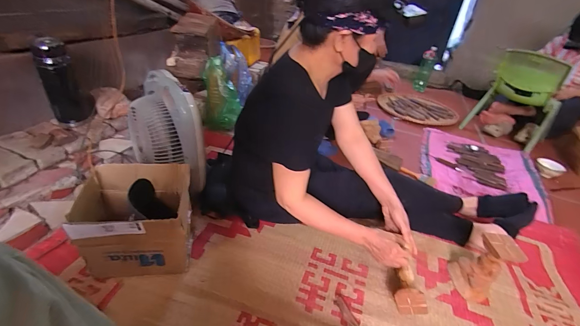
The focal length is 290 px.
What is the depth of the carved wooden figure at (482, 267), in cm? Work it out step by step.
Edge pixels: (456, 289), (514, 240)
Physical size ≈ 21.2 cm
Apparent size = √((514 − 456)² + (289 − 240)²) = 76 px
Distance = focal length × physical size / apparent size = 290 × 21.2 / 76 = 80.9 cm
